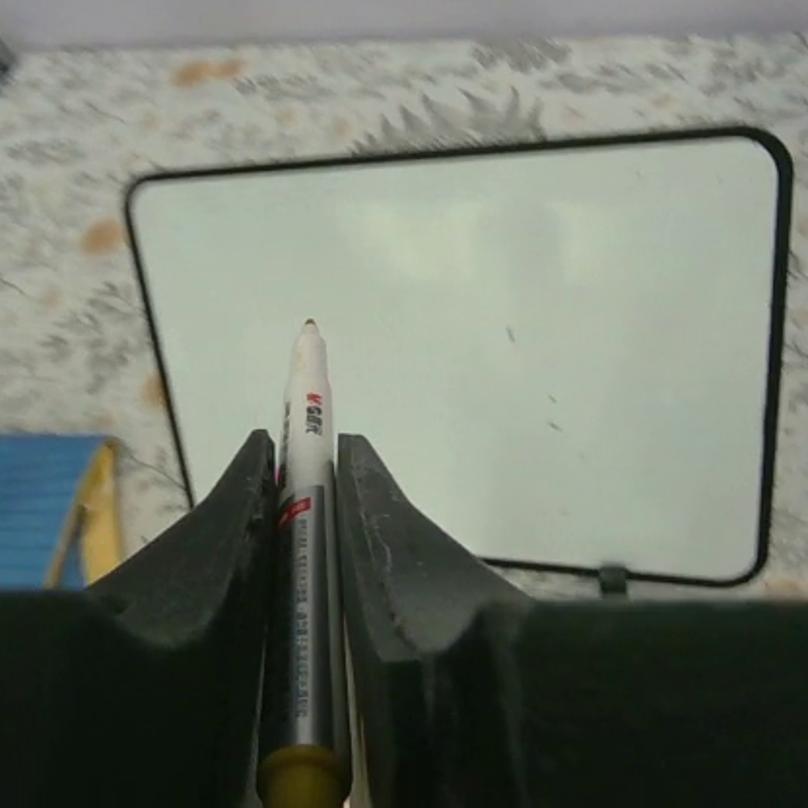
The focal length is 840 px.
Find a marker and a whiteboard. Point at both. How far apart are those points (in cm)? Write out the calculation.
Marker: pixel (303, 770), depth ≈ 8.3 cm
Whiteboard: pixel (538, 284), depth ≈ 36.2 cm
Difference in the image plane ≈ 12.0 cm
Depth difference = 36.2 - 8.3 = 27.9 cm
Total distance = √(difference in the image plane² + depth difference²) = √(12.0² + 27.9²) = 30.4 cm
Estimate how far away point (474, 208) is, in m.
0.359
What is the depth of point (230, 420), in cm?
45.2
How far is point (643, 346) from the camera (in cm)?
35.6
